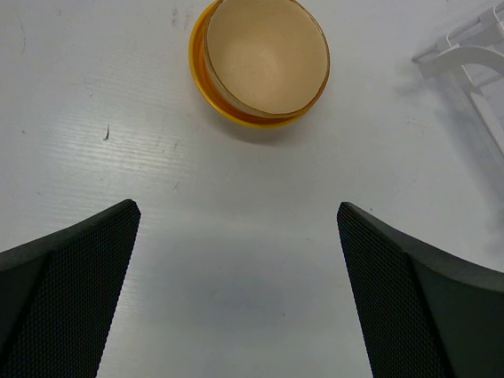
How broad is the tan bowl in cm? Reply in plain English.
It's about 11.4 cm across.

